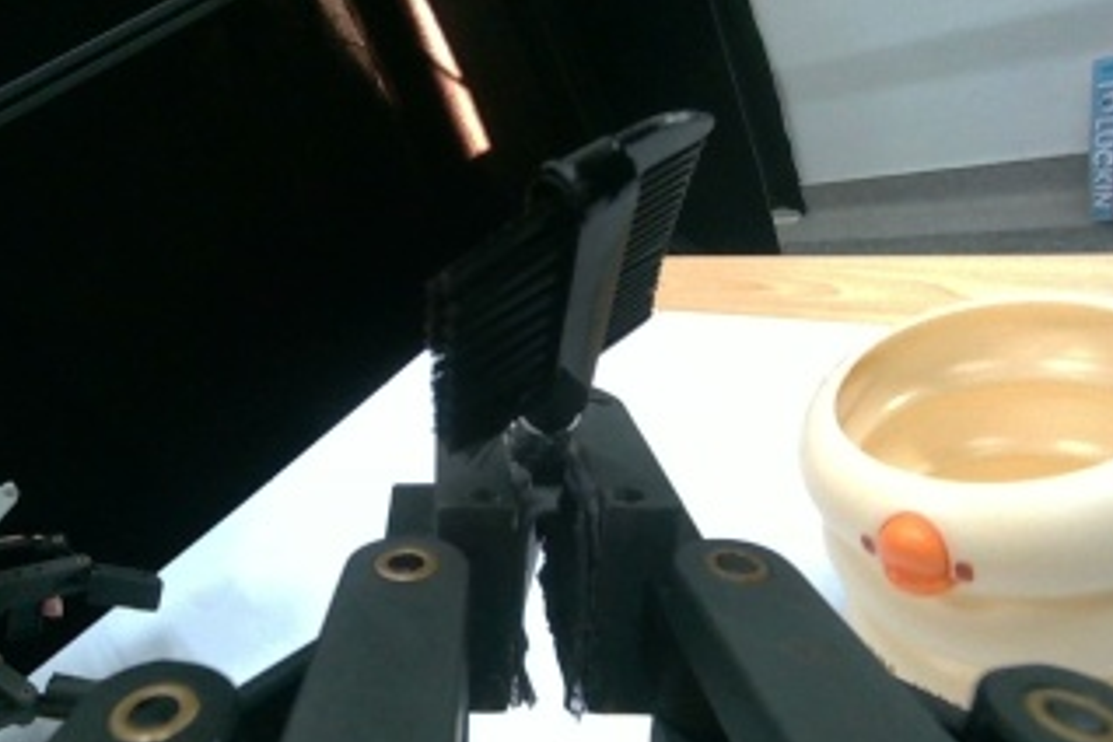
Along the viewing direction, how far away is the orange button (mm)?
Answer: about 180 mm
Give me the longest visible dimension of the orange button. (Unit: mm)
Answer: about 20 mm
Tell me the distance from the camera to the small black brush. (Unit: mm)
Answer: about 78 mm
